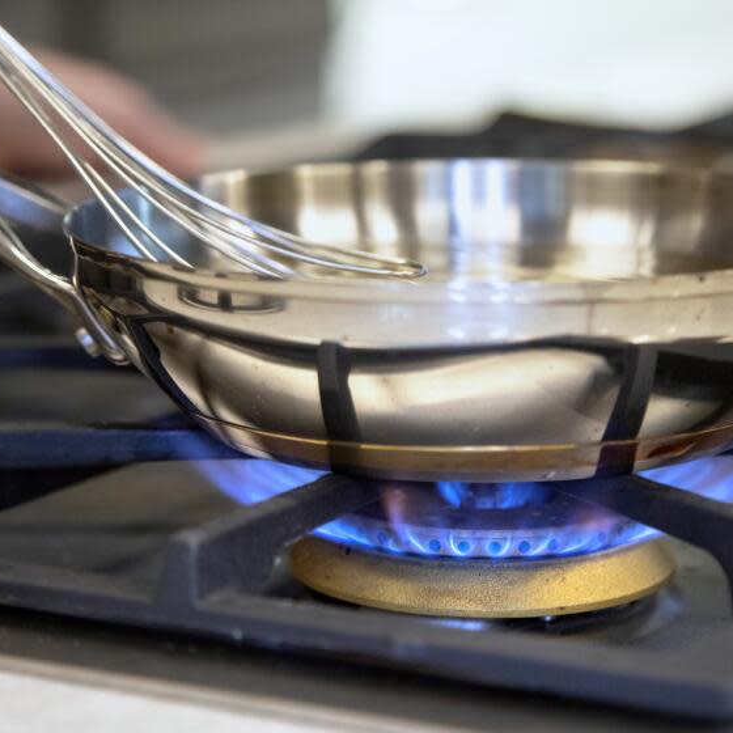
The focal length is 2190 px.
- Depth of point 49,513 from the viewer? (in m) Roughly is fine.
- about 0.60 meters
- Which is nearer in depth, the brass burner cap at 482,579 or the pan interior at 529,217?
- the brass burner cap
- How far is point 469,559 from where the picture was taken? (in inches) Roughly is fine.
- about 20 inches
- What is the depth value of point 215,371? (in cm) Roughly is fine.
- about 49 centimeters
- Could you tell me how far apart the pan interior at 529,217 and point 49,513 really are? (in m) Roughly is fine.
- about 0.17 meters
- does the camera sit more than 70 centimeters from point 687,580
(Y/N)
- N
